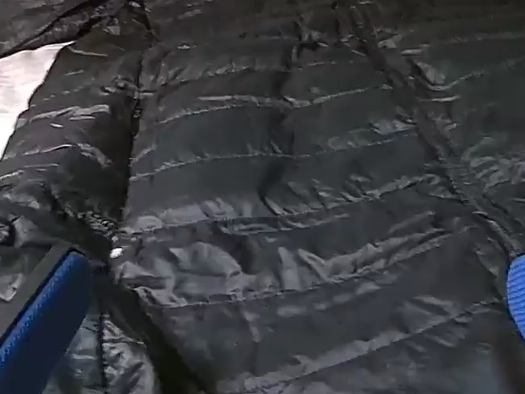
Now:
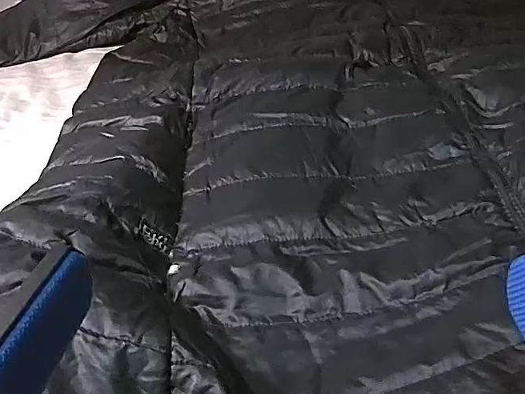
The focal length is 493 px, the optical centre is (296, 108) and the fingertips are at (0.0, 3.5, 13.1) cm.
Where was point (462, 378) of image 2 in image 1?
[399, 353]
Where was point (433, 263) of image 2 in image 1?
[373, 237]
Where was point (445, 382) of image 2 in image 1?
[381, 357]
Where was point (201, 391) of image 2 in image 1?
[132, 369]
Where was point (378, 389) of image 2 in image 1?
[314, 366]
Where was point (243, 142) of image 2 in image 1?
[187, 126]
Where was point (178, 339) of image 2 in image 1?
[111, 318]
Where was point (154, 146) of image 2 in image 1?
[100, 133]
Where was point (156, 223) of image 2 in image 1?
[100, 208]
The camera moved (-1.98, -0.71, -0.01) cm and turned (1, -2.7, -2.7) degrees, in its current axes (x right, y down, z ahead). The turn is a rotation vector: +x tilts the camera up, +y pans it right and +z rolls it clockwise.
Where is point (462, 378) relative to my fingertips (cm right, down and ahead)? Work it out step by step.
Match in image 1: (399, 353)
Lens distortion: too large to triangulate
Depth by eye ≈ 14.4 cm
Right of the camera ≈ 5.7 cm
Down from the camera ≈ 9.3 cm
Offset = (right, down, depth) − fingertips = (5.7, 9.3, 14.4) − (0.0, 3.5, 13.1) = (5.7, 5.8, 1.3) cm
Would the fingertips close on that exact spot? no
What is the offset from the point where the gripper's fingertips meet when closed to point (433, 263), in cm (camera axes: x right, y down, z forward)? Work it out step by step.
Match in image 1: (373, 237)
Lens distortion: too large to triangulate
Depth by eye ≈ 20.3 cm
Right of the camera ≈ 6.0 cm
Down from the camera ≈ 6.8 cm
Offset = (right, down, depth) − fingertips = (6.0, 6.8, 20.3) − (0.0, 3.5, 13.1) = (6.0, 3.3, 7.2) cm
Would the fingertips close on that exact spot? no
